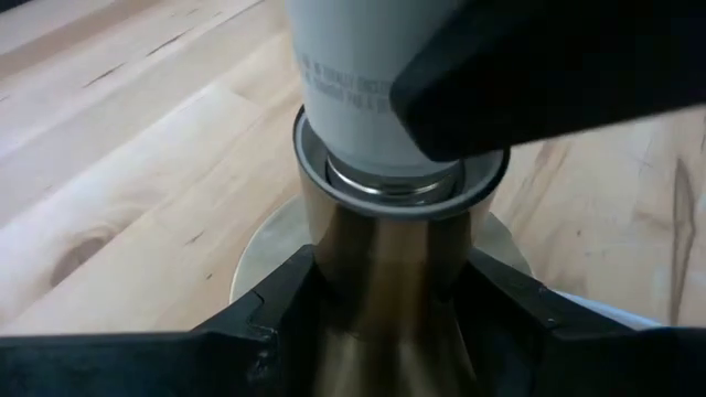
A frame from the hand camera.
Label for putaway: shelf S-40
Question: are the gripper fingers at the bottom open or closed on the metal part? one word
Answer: Closed

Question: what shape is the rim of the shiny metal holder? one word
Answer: Round

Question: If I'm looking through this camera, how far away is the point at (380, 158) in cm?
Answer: 6.3 cm

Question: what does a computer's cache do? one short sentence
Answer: It keeps frequently used data close by so it can be accessed faster.

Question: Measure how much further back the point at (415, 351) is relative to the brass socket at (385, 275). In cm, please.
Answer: 2.7 cm

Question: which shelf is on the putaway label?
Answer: Shelf S-40

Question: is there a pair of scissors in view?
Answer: No, no scissors.

